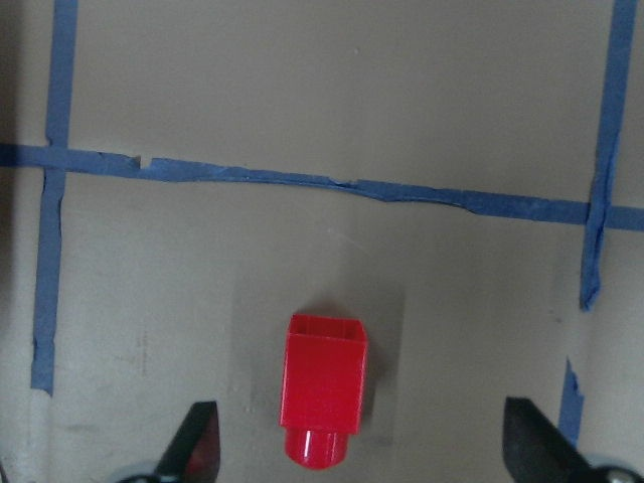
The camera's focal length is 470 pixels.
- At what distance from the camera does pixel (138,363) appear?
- about 8.3 in
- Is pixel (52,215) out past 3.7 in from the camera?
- yes
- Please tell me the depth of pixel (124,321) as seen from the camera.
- about 8.2 in
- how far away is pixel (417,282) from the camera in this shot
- about 8.1 in
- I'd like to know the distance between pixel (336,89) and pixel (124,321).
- about 5.4 in
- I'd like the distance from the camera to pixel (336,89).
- about 7.9 in
